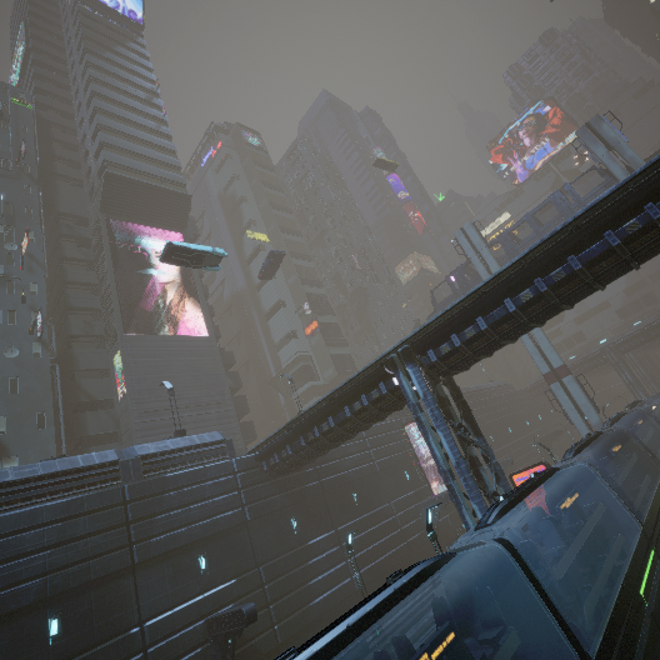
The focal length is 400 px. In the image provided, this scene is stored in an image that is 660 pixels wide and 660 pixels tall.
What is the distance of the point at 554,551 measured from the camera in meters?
10.9

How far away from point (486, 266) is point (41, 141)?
174 ft

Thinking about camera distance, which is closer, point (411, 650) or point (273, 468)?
point (411, 650)

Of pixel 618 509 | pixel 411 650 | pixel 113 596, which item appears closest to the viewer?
pixel 411 650

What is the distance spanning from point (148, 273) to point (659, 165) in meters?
60.5

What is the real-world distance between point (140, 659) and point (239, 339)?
59.5 metres

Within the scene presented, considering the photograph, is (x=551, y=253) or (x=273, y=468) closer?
(x=551, y=253)

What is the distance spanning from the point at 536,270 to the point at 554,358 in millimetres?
24508

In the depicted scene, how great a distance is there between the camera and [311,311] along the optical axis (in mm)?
65607

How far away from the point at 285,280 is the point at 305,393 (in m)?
20.5

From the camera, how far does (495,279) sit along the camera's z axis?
15377 mm

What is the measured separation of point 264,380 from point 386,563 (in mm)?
43995

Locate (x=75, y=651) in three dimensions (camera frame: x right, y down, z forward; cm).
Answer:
(-990, 1258, 1727)

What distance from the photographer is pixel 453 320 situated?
16.5m

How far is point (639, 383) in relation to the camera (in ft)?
174

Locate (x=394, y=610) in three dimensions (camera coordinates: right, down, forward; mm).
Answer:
(4303, 18154, 26892)

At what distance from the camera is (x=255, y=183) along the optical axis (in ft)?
257

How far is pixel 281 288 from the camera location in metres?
68.9

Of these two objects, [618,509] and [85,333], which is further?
[85,333]

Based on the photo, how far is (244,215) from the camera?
247ft

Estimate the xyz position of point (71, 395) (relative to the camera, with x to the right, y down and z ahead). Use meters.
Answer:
(-21.28, 5.30, 35.24)

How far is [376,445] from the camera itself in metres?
33.7

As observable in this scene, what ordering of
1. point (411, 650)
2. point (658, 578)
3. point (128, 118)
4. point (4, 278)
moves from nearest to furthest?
point (411, 650)
point (658, 578)
point (4, 278)
point (128, 118)
